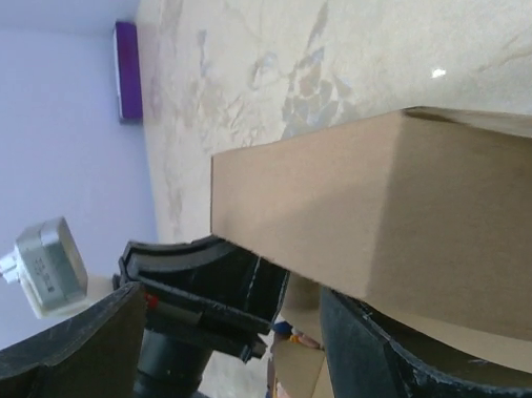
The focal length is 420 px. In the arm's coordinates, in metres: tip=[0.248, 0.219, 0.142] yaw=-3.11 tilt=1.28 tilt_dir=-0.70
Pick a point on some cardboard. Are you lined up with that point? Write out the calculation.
Cardboard: pixel (428, 218)
Where the gripper would land if lowered straight down: (483, 261)
Gap right in the image ≈ 0.060 m (as if seen from straight overhead; perspective puts the point's pixel left of the landing spot)
Gap up in the image ≈ 0.031 m
Image right, in the arm's axes = (cos(yaw), sin(yaw)) = (cos(-3.11), sin(-3.11)) = (-1.000, -0.032)
Image up, in the arm's axes = (-sin(yaw), cos(yaw)) = (0.032, -1.000)
Move = gap right * image right + gap up * image up = 0.060 * (-1.000, -0.032) + 0.031 * (0.032, -1.000) = (-0.059, -0.033) m
New position = tip + move = (0.248, 0.219) + (-0.059, -0.033) = (0.189, 0.186) m
Distance to move = sqrt((-0.059)^2 + (-0.033)^2) = 0.068 m
Lined up (within 0.02 m)? 0.068 >= 0.02, so no
